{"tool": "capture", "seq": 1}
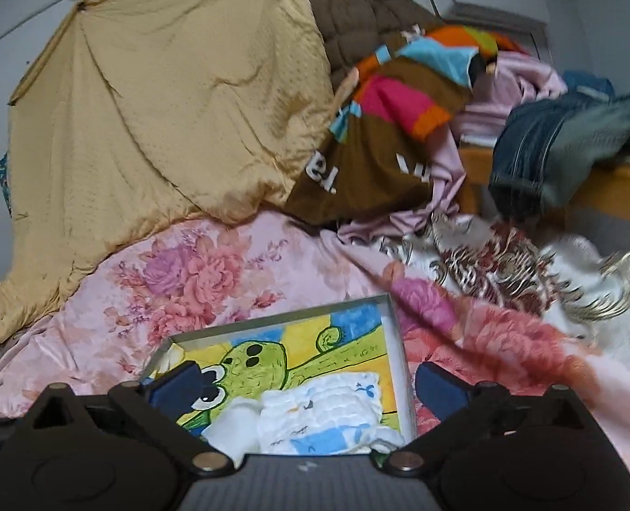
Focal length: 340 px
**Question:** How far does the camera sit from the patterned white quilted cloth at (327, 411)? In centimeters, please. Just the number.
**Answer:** 28

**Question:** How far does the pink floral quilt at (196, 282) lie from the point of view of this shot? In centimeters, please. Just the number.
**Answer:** 66

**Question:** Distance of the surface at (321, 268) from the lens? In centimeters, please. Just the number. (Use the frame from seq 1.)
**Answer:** 59

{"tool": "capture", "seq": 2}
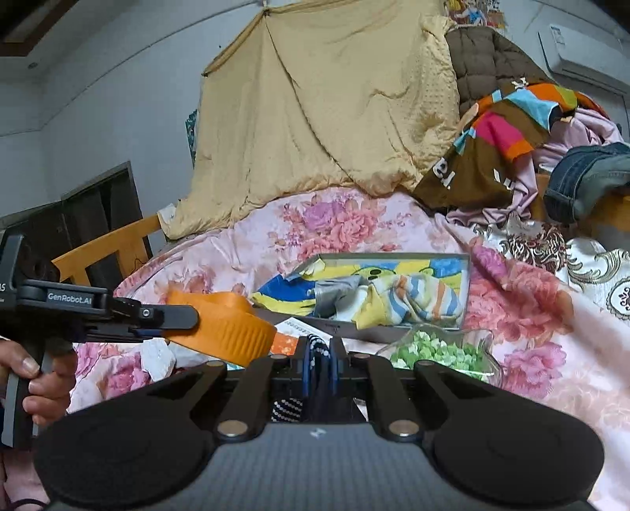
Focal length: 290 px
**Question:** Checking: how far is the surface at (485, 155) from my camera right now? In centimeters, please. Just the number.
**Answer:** 58

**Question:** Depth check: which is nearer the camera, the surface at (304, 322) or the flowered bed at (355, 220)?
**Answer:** surface at (304, 322)

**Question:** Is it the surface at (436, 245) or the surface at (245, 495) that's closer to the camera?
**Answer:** surface at (245, 495)

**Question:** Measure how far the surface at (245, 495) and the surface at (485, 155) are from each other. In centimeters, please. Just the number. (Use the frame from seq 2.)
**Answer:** 75

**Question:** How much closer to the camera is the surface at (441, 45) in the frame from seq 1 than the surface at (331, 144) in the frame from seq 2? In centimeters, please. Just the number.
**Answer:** 52

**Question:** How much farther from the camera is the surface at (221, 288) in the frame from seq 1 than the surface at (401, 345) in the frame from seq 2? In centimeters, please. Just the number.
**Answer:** 33

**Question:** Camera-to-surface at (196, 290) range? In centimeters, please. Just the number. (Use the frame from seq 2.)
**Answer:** 57

